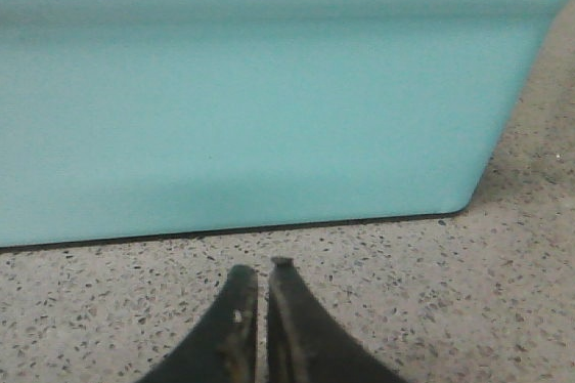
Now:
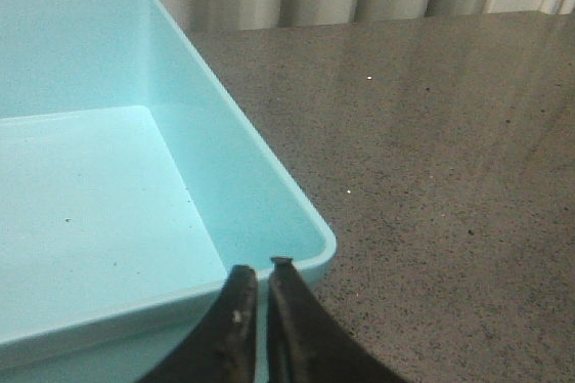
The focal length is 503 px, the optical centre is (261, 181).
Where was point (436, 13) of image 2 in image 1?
out of view
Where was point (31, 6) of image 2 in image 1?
out of view
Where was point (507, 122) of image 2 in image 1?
out of view
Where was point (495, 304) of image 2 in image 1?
out of view
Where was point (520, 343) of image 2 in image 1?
out of view
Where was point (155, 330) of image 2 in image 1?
[372, 15]
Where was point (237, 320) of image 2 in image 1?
on the gripper
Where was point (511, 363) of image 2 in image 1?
out of view
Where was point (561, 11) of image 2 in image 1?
out of view
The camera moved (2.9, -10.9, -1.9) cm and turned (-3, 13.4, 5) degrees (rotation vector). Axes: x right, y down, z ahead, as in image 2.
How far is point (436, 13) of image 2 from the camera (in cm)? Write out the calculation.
In image 1: out of view, so can't triangulate
Depth ~ 77.1 cm
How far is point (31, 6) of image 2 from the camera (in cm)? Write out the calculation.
In image 1: out of view, so can't triangulate
Depth ~ 37.4 cm
